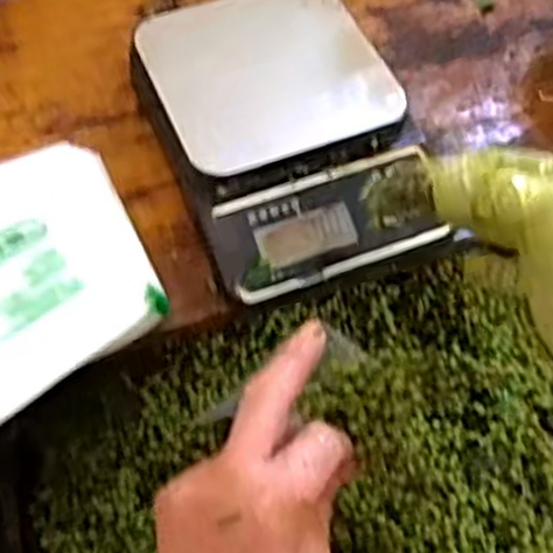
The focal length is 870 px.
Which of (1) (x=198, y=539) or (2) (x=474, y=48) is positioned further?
(2) (x=474, y=48)

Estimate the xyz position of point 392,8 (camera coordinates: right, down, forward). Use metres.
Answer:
(0.091, -0.210, 0.664)

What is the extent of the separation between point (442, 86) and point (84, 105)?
0.831ft

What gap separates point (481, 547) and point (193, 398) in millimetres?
185

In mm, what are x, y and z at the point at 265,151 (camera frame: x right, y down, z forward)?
(-7, -76, 522)

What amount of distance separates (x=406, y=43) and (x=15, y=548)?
0.434 m

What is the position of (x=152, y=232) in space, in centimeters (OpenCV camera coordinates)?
(-7.7, -2.8, 54.4)

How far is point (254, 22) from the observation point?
565 mm

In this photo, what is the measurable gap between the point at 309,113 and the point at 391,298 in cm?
14.3

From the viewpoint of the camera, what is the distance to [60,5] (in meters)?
0.650

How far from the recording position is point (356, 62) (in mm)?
556

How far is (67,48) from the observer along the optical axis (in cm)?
63.1

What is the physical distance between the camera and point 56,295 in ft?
1.610

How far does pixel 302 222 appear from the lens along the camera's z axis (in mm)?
521

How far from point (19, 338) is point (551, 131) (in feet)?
1.225

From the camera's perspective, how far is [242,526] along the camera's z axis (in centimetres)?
34.0

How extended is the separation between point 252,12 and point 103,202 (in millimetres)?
162

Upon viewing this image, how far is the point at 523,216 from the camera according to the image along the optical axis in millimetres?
333

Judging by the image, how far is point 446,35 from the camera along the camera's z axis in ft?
2.097
